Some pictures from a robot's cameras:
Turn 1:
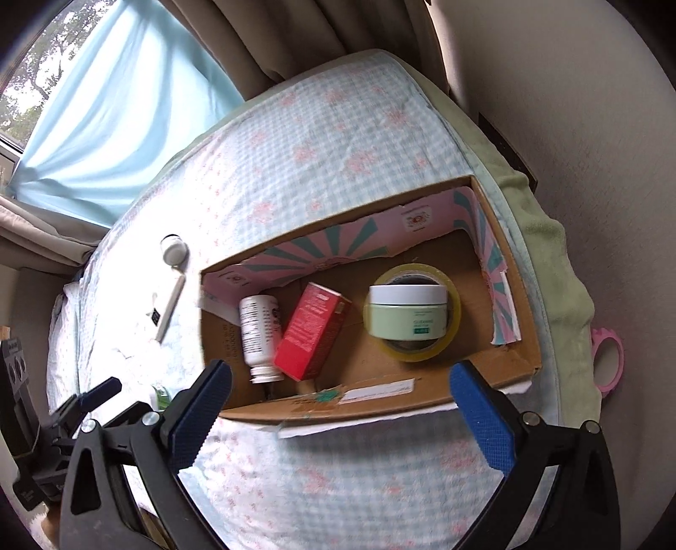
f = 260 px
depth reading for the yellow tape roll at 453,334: 216 mm.
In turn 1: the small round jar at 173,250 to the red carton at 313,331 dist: 356 mm.
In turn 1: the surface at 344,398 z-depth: 222 mm.
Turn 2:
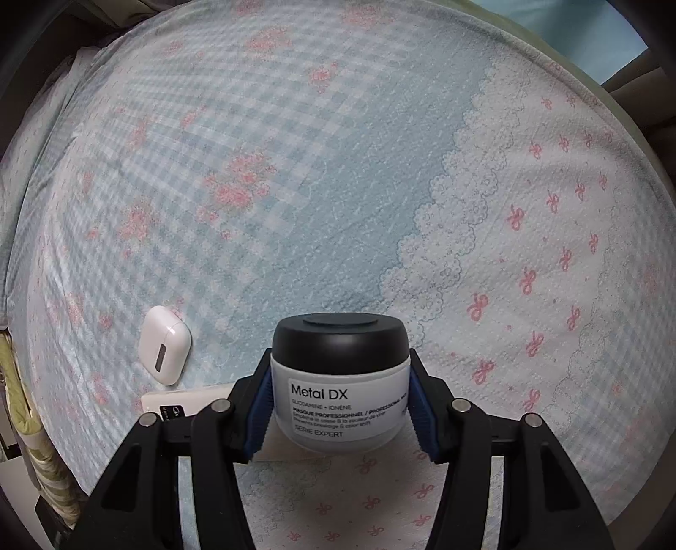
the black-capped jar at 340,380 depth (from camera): 74 mm.
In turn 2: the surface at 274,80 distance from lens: 143 mm.
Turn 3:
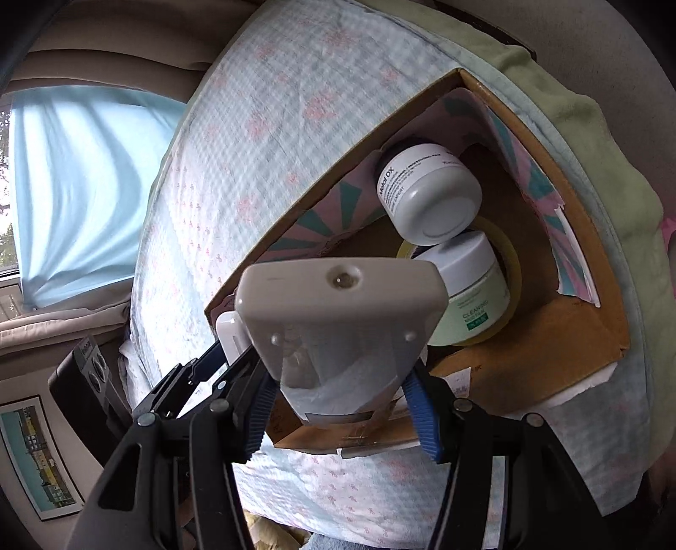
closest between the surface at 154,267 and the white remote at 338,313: The white remote at 338,313.
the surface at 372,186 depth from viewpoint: 163 mm.
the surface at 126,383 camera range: 1013 mm.
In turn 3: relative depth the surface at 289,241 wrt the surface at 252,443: 125 mm.
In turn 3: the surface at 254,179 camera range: 316 mm.
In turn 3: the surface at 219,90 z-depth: 338 mm.
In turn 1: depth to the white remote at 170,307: 439 mm.
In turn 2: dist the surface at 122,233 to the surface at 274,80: 180 mm.
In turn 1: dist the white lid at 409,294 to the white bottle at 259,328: 181 mm.
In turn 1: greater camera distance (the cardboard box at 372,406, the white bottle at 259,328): The white bottle.
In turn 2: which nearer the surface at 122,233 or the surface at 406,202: The surface at 406,202.
